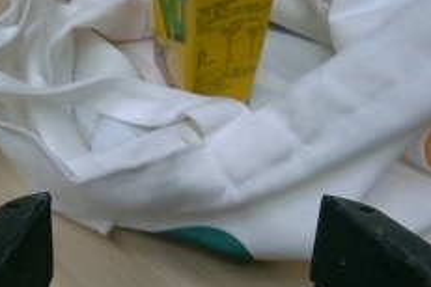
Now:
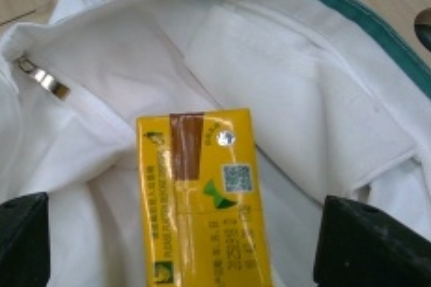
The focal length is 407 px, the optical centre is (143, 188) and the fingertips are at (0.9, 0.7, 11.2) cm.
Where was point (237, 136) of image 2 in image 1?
out of view
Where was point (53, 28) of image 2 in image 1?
out of view
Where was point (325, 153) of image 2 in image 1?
[305, 0]
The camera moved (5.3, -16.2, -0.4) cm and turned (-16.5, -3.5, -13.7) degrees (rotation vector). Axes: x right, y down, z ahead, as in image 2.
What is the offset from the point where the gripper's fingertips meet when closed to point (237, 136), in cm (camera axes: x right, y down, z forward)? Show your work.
In image 1: out of view, so can't triangulate
Estimated depth ≈ 13.7 cm
Right of the camera = (x − centre x) × depth ÷ focal length = (237 − 143) × 13.7 ÷ 407 = 3.2 cm
Down from the camera = (y − centre y) × depth ÷ focal length = (136 − 188) × 13.7 ÷ 407 = -1.8 cm
From the fingertips = (right, down, depth) − fingertips = (3.2, -1.8, 13.7) − (0.9, 0.7, 11.2) = (2.3, -2.5, 2.5) cm
Between the fingers? no
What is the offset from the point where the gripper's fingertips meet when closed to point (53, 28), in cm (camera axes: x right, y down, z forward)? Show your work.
In image 1: out of view, so can't triangulate
Estimated depth ≈ 20.7 cm
Right of the camera = (x − centre x) × depth ÷ focal length = (53 − 143) × 20.7 ÷ 407 = -4.6 cm
Down from the camera = (y − centre y) × depth ÷ focal length = (28 − 188) × 20.7 ÷ 407 = -8.1 cm
From the fingertips = (right, down, depth) − fingertips = (-4.6, -8.1, 20.7) − (0.9, 0.7, 11.2) = (-5.5, -8.8, 9.5) cm
Between the fingers? no
